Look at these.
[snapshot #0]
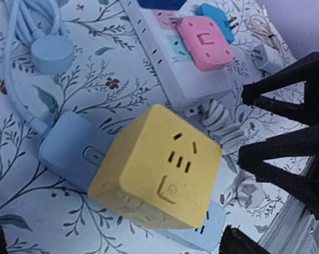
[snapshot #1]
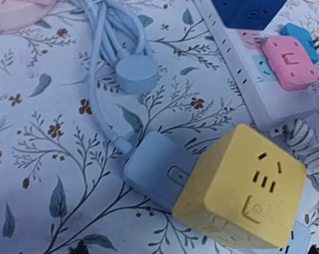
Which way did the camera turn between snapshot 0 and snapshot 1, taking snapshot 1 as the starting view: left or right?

right

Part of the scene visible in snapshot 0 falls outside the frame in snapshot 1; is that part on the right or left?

right

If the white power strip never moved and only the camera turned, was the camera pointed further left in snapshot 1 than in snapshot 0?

yes

